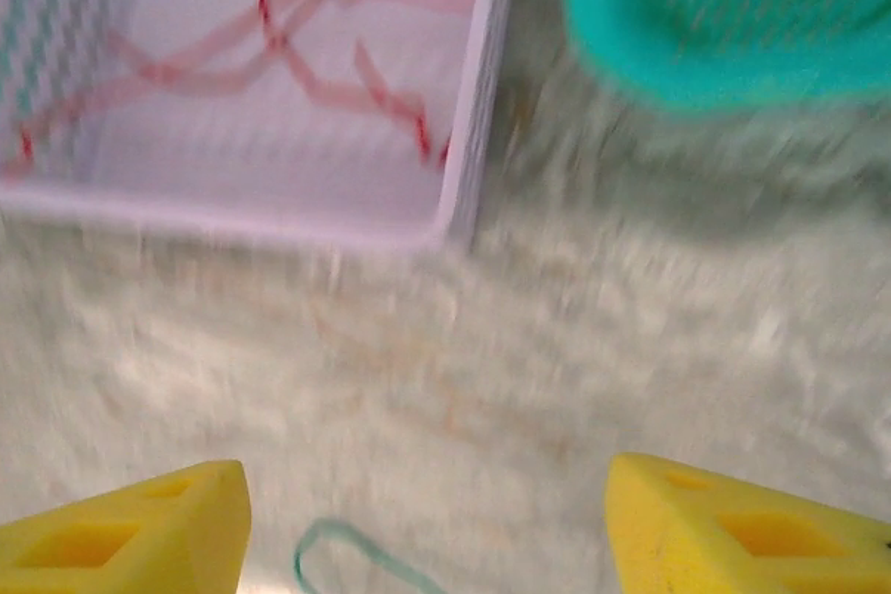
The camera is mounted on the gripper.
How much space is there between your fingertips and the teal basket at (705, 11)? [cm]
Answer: 26.4
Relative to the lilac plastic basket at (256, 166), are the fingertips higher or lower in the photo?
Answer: lower
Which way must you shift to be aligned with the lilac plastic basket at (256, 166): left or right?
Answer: left
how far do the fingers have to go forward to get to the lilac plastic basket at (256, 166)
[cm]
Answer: 23.9
